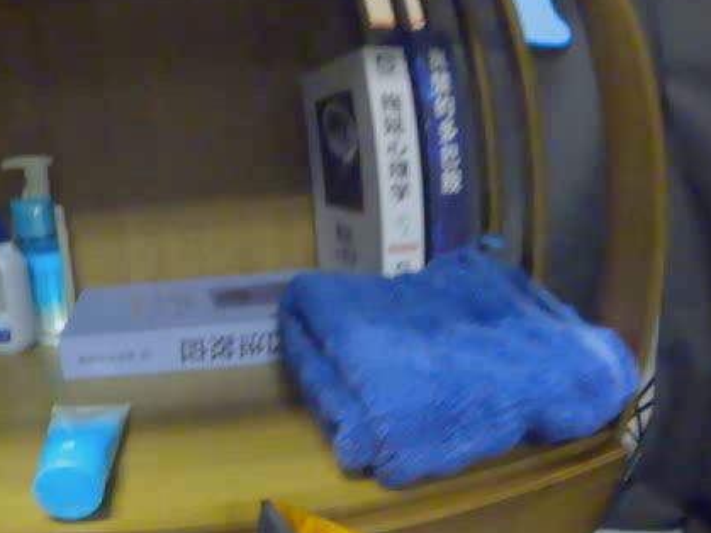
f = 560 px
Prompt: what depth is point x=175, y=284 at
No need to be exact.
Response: Roughly 49 cm.

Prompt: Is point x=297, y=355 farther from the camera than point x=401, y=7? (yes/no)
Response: no

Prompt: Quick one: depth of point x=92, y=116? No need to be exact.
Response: It's 46 cm away.

